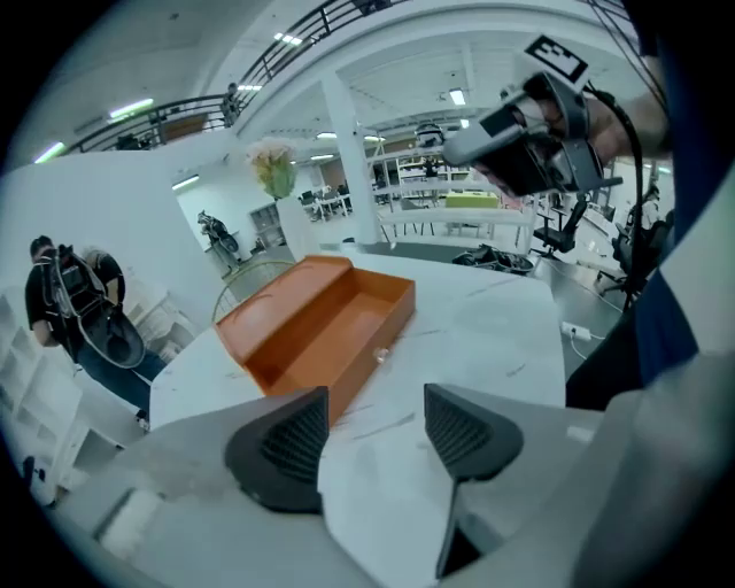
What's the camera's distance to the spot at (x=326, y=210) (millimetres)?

Roughly 5241 mm from the viewpoint.

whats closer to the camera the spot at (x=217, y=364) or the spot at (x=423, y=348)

The spot at (x=423, y=348) is in front.

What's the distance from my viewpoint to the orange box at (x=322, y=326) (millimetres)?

Looks like 275 mm.

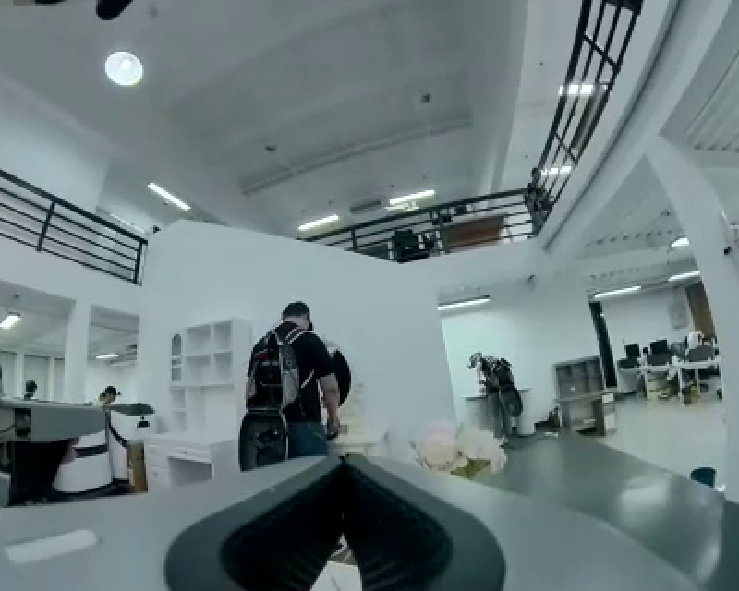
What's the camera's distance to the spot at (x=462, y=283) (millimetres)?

Roughly 3944 mm from the viewpoint.

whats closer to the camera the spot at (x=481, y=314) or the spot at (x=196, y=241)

The spot at (x=196, y=241) is in front.

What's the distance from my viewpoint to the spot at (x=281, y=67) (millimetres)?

Looks like 3385 mm.

